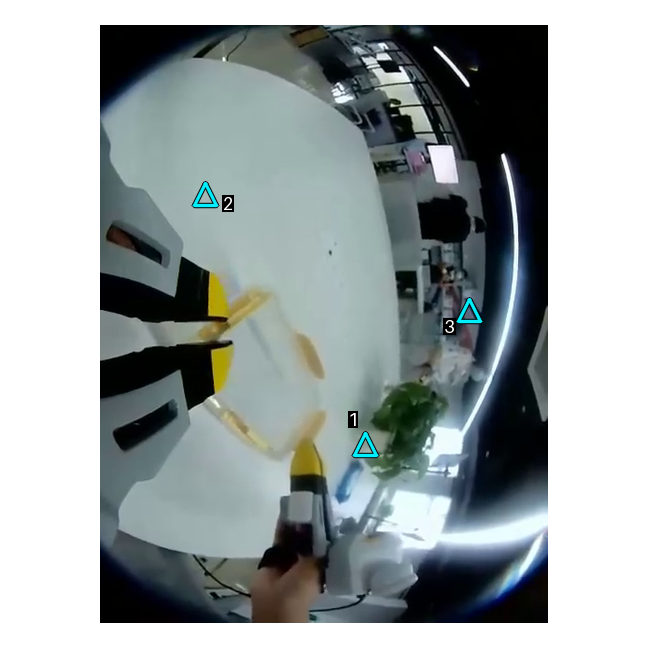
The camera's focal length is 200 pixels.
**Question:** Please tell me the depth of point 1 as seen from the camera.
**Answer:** 0.577 m

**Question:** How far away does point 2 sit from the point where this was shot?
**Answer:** 0.151 m

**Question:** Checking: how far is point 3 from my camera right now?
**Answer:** 3.664 m

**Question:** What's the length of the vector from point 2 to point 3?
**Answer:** 4.985 m

